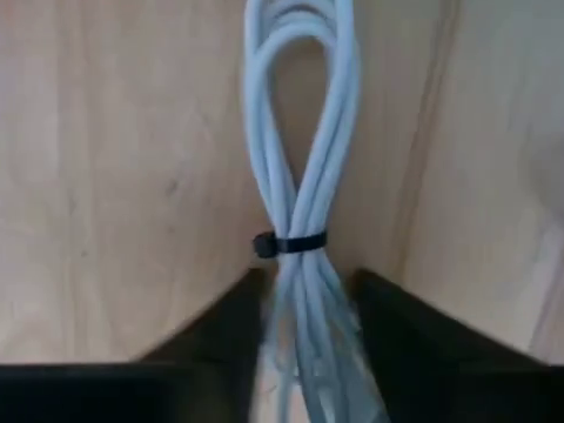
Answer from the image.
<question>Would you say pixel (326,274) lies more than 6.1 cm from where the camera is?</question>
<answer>Yes</answer>
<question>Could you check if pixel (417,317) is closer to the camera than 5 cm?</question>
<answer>No</answer>
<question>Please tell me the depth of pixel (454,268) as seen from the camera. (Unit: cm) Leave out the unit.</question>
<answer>9.0</answer>
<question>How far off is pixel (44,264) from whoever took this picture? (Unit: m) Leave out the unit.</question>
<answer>0.091</answer>
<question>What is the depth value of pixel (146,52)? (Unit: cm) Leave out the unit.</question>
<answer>7.8</answer>
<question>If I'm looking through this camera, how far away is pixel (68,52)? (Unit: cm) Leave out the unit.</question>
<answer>7.8</answer>
